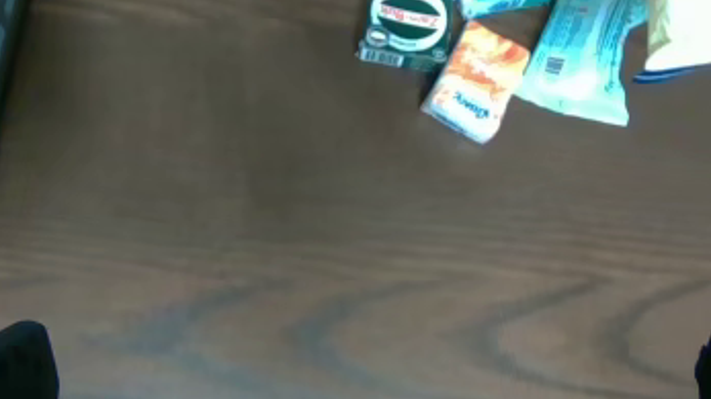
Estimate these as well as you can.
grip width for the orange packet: 0.05 m.
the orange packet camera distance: 0.46 m.
